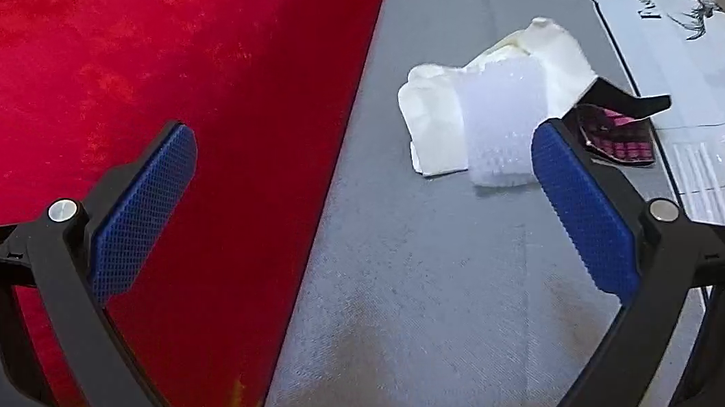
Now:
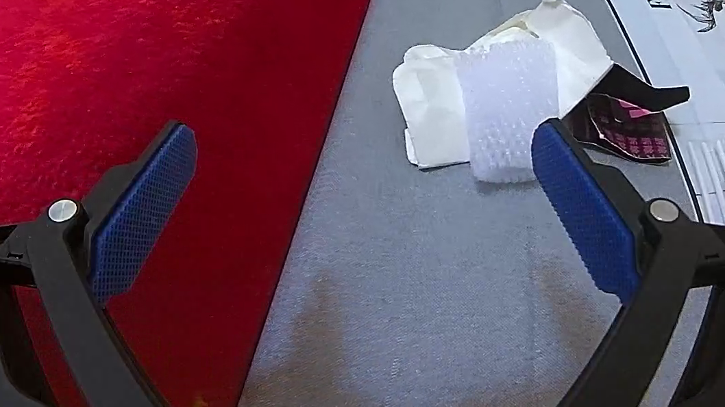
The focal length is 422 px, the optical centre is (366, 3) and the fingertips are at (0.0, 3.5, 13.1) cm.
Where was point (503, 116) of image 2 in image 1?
[497, 128]
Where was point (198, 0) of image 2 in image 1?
[228, 38]
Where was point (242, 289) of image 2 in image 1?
[266, 292]
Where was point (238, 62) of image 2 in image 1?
[263, 90]
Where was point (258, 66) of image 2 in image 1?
[279, 93]
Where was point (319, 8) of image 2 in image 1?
[329, 37]
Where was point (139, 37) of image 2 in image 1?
[181, 73]
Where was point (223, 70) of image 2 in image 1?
[251, 97]
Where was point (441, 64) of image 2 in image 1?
[441, 82]
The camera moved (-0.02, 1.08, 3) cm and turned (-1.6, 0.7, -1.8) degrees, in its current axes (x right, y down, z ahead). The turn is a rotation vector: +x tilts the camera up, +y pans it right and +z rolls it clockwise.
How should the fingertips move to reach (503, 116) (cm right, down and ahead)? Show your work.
Match in image 1: (497, 128)
Lens distortion: small
Without the rotation = (497, 128) rotated by (1.6, -0.7, 1.8) degrees = (487, 119)
Shift in x = 487 − 503 = -16 px
Pixels from centre = 487 − 366 = 121 px
Depth = (focal length × move right − pixels from centre × move ahead) / shift = (422 × (-0.02) − 121 × 3) / (-16) = (-8.44 − 363) / (-16) = -371.44 / (-16) = 23.2 cm
Right of the camera ≈ 8.0 cm
Down from the camera ≈ 6.6 cm
Offset = (right, down, depth) − fingertips = (8.0, 6.6, 23.2) − (0.0, 3.5, 13.1) = (8.0, 3.1, 10.1) cm
Would closing now pinch that exact spot? no
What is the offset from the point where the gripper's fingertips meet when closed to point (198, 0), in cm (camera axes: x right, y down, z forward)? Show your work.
Match in image 1: (228, 38)
Lens distortion: too large to triangulate
Estimated depth ≈ 16.7 cm
Right of the camera ≈ -7.0 cm
Down from the camera ≈ -0.1 cm
Offset = (right, down, depth) − fingertips = (-7.0, -0.1, 16.7) − (0.0, 3.5, 13.1) = (-7.0, -3.6, 3.6) cm
Would closing now pinch that exact spot? no
